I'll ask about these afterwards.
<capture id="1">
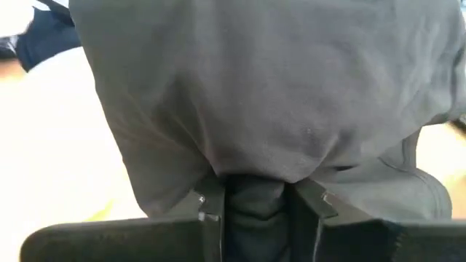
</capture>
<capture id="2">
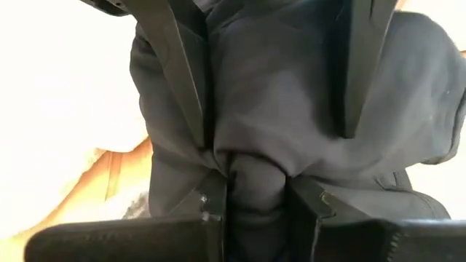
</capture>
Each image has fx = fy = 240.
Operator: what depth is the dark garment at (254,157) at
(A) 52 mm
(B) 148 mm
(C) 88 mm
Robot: C
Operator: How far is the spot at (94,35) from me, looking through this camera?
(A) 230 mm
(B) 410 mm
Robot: A
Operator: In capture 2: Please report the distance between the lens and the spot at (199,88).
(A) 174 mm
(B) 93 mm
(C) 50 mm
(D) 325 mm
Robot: B
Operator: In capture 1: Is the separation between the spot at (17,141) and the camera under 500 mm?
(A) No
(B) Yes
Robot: B
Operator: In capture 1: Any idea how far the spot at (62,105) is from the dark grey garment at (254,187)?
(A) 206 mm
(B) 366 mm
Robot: B
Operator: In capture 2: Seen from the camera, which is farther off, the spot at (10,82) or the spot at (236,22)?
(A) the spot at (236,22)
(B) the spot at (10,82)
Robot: B
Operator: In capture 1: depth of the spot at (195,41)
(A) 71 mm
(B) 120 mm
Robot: A
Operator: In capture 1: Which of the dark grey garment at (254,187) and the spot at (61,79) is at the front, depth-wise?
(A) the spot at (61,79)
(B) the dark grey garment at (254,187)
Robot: B
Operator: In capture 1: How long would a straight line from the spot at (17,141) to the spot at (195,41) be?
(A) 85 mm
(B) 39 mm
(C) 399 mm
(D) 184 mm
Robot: C
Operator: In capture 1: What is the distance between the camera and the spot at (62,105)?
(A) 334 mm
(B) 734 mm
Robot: A
